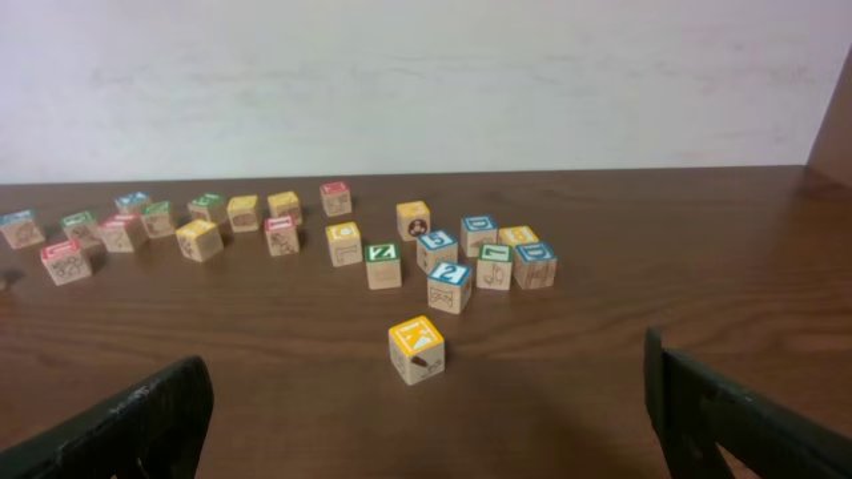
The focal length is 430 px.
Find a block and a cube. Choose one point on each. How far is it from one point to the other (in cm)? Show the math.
Block: pixel (416, 339), depth ≈ 29.7 cm
Cube: pixel (380, 253), depth ≈ 39.1 cm
Gap across the image ≈ 6.5 cm
Depth gap = 39.1 − 29.7 = 9.4 cm
Total distance = √(gap across the image² + depth gap²) = √(6.5² + 9.4²) = 11.4 cm
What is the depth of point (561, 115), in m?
0.576
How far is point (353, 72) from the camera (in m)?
0.545
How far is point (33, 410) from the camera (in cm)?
29.3
